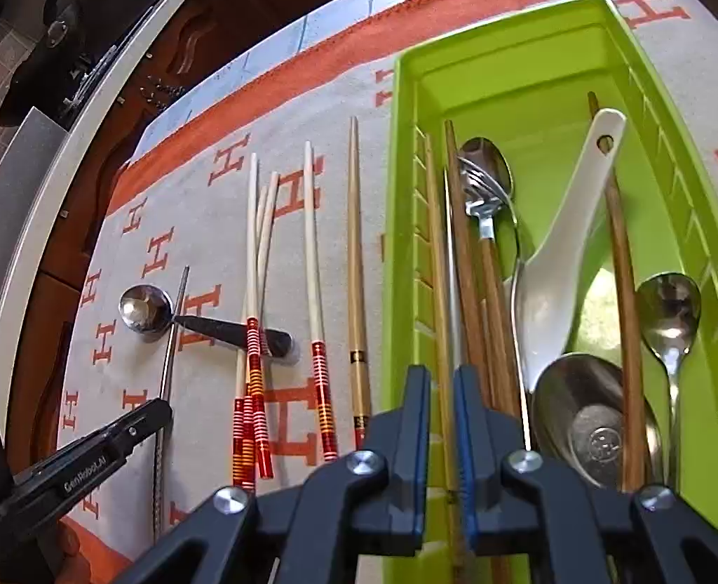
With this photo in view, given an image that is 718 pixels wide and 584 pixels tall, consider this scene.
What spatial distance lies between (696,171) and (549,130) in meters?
0.098

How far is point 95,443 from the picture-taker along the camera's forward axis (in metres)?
0.193

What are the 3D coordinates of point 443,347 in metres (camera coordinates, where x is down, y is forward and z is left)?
(0.021, 0.161, -0.032)

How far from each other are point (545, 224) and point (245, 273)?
0.190 metres

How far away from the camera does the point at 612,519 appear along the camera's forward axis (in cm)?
5.9

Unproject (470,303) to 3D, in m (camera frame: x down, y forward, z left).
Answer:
(0.005, 0.157, -0.042)

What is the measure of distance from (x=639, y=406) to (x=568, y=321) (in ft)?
0.135

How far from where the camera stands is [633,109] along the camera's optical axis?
0.158 m

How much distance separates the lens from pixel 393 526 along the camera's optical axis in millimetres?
69

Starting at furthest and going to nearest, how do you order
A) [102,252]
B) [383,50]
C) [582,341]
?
[102,252] > [383,50] > [582,341]

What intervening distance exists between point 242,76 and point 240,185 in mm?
203

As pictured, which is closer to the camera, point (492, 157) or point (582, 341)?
point (582, 341)

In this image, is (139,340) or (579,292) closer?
(579,292)

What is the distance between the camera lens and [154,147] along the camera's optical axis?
1.622 feet

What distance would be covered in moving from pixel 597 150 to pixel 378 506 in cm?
13.8

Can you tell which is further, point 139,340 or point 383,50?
point 139,340

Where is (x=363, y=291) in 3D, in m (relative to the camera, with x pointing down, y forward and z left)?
(0.000, 0.217, -0.002)

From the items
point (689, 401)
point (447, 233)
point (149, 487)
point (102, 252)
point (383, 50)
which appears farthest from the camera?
point (102, 252)

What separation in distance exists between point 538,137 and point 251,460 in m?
0.225

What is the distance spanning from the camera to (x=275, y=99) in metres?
0.356

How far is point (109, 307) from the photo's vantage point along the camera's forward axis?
39.8 centimetres

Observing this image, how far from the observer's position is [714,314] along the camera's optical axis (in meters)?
0.104

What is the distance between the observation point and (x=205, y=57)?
0.818 metres
